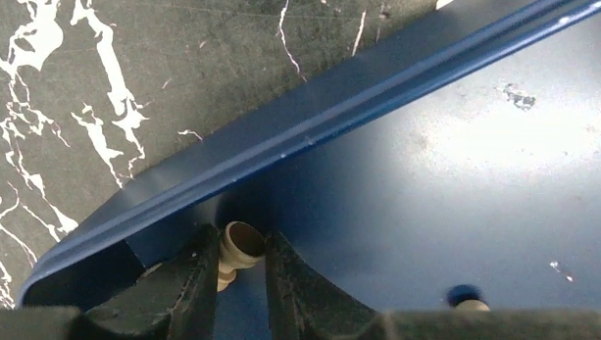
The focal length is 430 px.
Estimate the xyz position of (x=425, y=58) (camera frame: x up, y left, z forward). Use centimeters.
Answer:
(1.9, -2.1, 7.6)

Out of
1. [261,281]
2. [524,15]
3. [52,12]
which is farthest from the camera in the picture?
[261,281]

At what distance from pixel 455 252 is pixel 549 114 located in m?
0.049

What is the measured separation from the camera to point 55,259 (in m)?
0.097

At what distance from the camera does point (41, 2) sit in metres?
0.129

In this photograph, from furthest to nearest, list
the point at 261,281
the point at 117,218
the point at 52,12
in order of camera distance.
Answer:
the point at 261,281, the point at 52,12, the point at 117,218

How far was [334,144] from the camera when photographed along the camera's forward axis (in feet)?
0.442

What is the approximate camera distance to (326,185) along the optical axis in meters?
0.140

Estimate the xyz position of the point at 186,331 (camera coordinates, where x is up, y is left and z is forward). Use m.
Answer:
(-0.029, 0.020, 0.073)

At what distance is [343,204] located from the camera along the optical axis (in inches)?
5.60

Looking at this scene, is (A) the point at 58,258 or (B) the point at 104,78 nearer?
(A) the point at 58,258

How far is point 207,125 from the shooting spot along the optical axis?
0.139 m

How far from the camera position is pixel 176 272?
0.094 meters

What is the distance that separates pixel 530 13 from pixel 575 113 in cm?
6.7

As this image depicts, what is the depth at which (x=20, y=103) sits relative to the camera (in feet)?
0.472

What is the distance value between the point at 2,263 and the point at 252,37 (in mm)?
154

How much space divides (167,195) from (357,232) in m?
0.075

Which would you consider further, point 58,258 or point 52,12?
point 52,12

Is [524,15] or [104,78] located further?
[104,78]

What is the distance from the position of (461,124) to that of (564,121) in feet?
0.085

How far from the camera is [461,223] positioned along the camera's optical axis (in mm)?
140

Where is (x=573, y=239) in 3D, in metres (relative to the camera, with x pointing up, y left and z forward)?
(-0.021, -0.081, 0.137)

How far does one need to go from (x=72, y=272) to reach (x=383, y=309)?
0.107m
